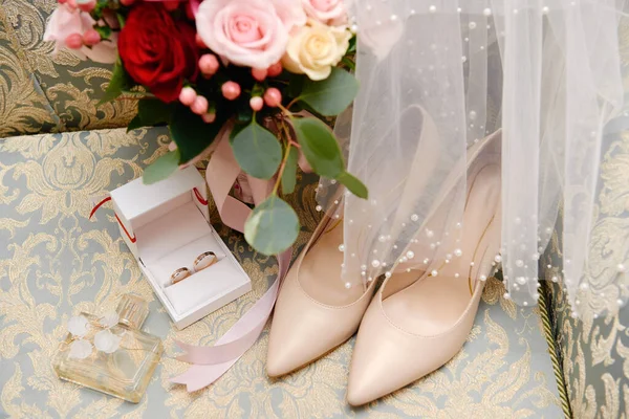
Please work out how wide the glass perfume bottle is. Round it.

8 cm.

From the camera, how far is the pink satin ribbon? Round it.

68 cm.

Across, is the beige high heel shoe near <429, 301> bigger than 9 cm? Answer yes or no.

No.

So how far away from us is the glass perfume bottle in this picture? Round it.

65 cm.

Work out how far the beige high heel shoe near <429, 301> is from the camera's viewpoint. Round it.

68 cm.

